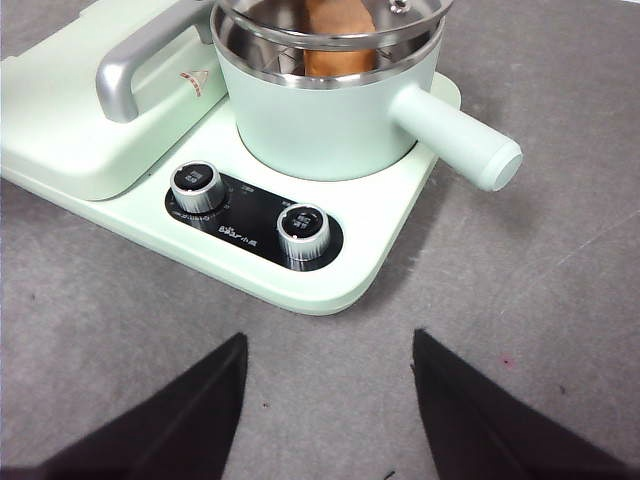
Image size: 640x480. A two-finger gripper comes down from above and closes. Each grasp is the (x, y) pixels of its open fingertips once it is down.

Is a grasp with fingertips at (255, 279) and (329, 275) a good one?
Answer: No

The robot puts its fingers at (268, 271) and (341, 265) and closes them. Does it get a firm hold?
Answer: No

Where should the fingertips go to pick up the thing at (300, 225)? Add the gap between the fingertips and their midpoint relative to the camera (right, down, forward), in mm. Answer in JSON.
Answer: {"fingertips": [[262, 241], [345, 232]], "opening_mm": 54, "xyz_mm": [-16, -1, 295]}

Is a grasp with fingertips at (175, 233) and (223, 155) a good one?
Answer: No

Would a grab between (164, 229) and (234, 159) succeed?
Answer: No

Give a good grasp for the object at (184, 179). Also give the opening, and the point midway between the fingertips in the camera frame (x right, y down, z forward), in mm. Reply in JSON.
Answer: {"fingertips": [[169, 166], [236, 219]], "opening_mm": 75, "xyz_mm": [-89, -33, 319]}

